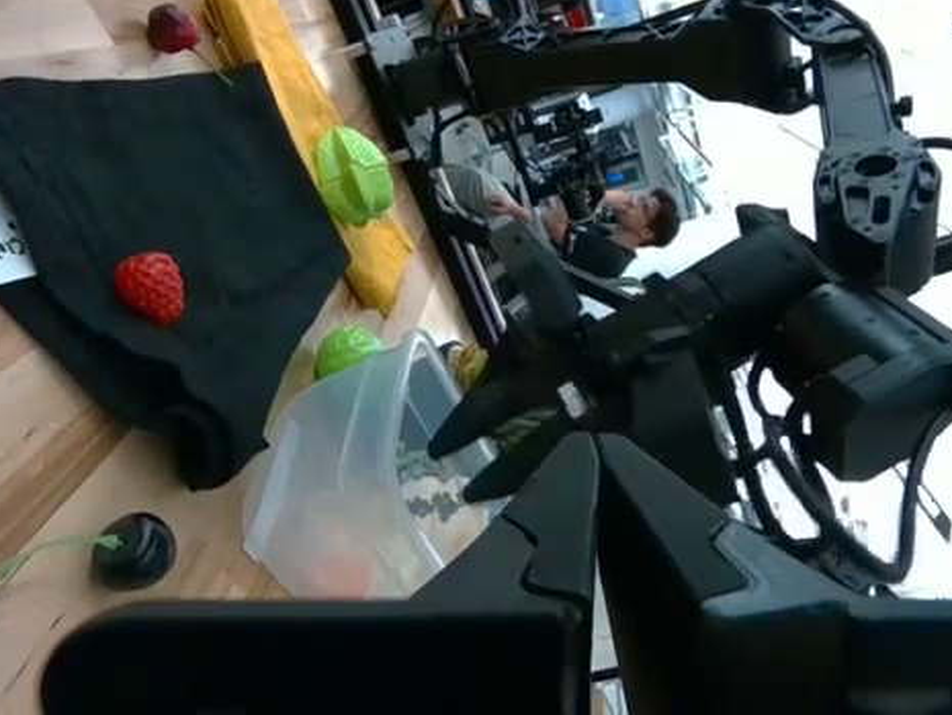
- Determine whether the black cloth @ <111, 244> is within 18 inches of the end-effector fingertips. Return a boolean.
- true
